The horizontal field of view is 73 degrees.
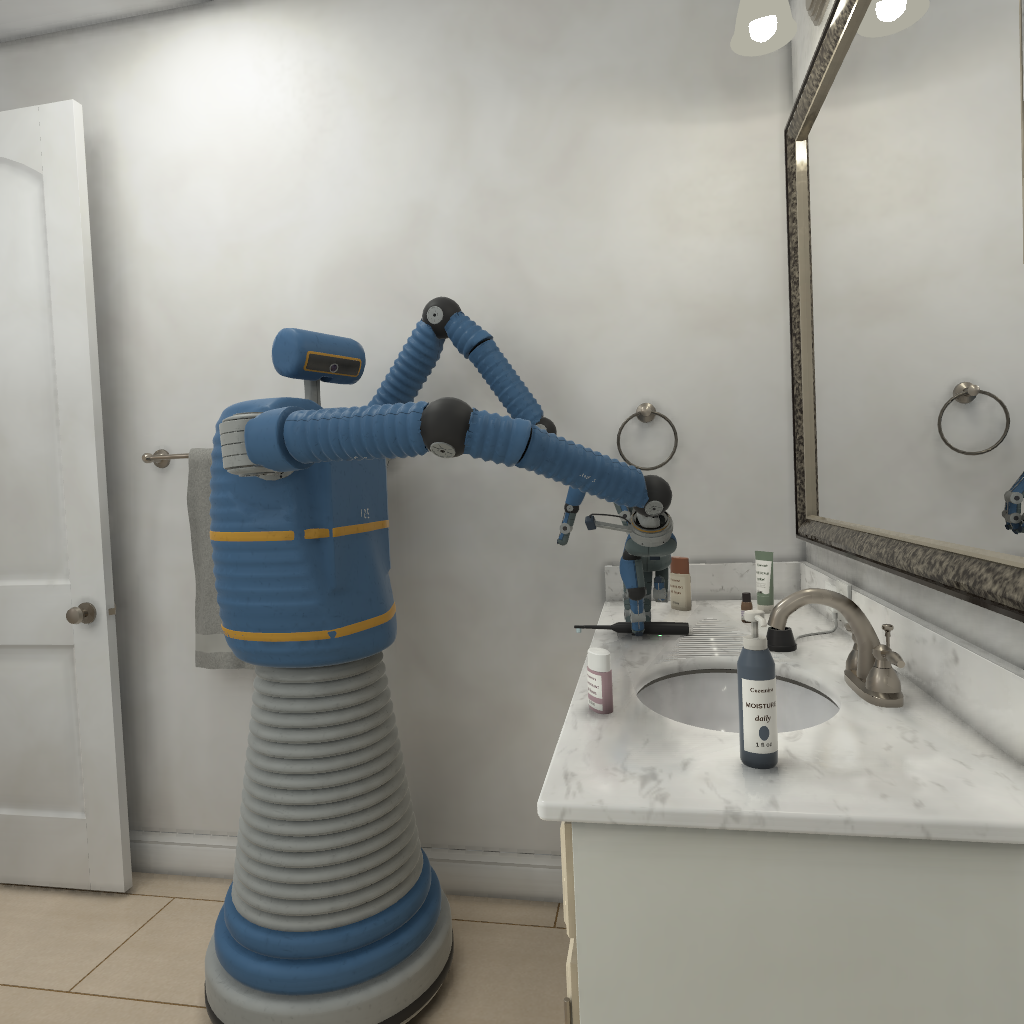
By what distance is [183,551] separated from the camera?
222.2 cm

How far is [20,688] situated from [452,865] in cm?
147.6

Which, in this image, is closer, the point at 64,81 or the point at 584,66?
the point at 584,66

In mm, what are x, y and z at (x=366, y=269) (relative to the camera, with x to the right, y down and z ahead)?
(-434, -724, 2065)

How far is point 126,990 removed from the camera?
1736mm

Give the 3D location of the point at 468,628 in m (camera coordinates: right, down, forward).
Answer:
(-0.129, 0.346, 2.053)

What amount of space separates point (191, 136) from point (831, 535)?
218.5 centimetres

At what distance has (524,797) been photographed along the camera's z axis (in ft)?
6.70

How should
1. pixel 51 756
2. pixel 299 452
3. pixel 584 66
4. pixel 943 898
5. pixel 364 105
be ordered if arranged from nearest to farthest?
pixel 943 898, pixel 299 452, pixel 584 66, pixel 364 105, pixel 51 756

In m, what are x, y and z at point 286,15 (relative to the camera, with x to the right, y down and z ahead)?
(-0.678, -1.492, 2.078)

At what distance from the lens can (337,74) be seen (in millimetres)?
2056

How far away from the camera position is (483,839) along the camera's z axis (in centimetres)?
207.2

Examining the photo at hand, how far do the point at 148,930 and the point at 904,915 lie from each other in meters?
2.08

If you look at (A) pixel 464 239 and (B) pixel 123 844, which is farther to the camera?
(B) pixel 123 844

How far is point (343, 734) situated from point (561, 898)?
3.033 ft

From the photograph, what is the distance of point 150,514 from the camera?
2.24 m

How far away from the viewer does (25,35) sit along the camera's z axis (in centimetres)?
224.0

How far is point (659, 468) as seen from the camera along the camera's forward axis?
6.325 ft

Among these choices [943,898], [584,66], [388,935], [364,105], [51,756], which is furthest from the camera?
[51,756]

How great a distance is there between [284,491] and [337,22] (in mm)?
1513

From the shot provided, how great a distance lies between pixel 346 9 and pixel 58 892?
2.86 m

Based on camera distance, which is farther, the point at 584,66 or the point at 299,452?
the point at 584,66

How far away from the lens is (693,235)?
1.88m
